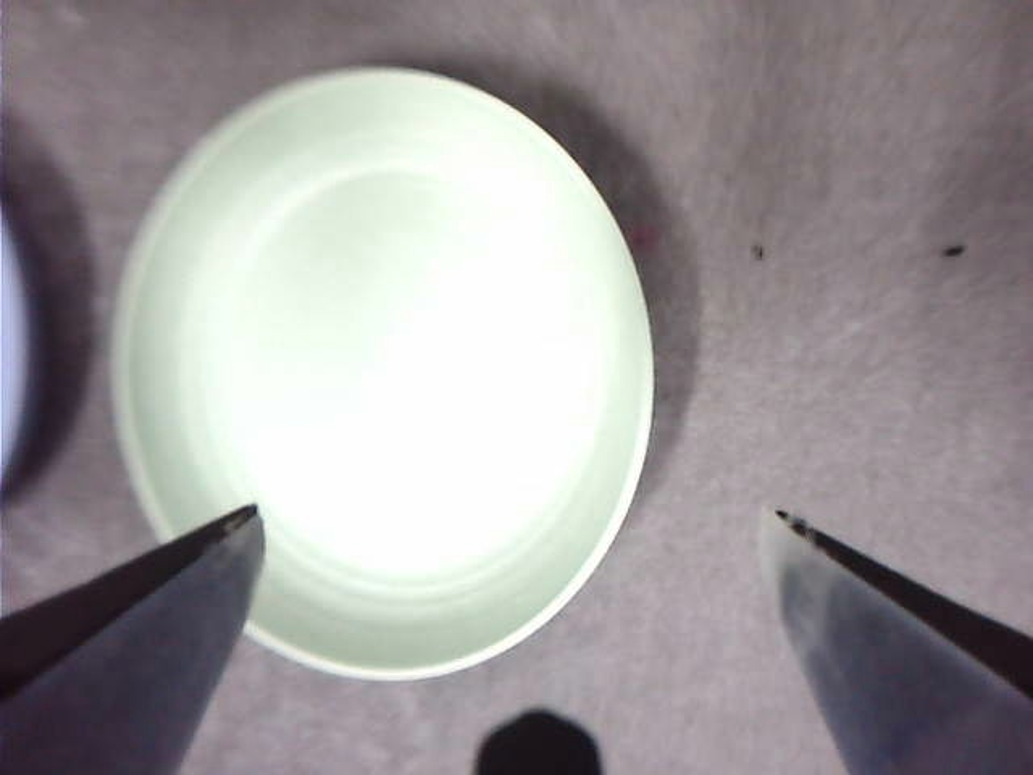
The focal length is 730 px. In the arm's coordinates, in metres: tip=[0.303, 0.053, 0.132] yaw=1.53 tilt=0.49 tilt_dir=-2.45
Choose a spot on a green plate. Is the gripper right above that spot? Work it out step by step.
Green plate: at (388, 364)
Spot straight below the gripper: (653, 471)
Error right in the picture ~ -0.097 m
Error up in the picture ~ 0.034 m
Picture right, in the arm's axes = (cos(yaw), sin(yaw)) = (cos(1.53), sin(1.53)) = (0.041, 0.999)
Picture up, in the arm's axes = (-sin(yaw), cos(yaw)) = (-0.999, 0.041)
Move = error right * picture right + error up * picture up = -0.097 * (0.041, 0.999) + 0.034 * (-0.999, 0.041) = (-0.038, -0.096) m
New position = tip + move = (0.303, 0.053) + (-0.038, -0.096) = (0.265, -0.043) m
Length of the move = sqrt((-0.038)**2 + (-0.096)**2) = 0.103 m
Lined up (within 0.02 m)? 0.103 >= 0.02, so no
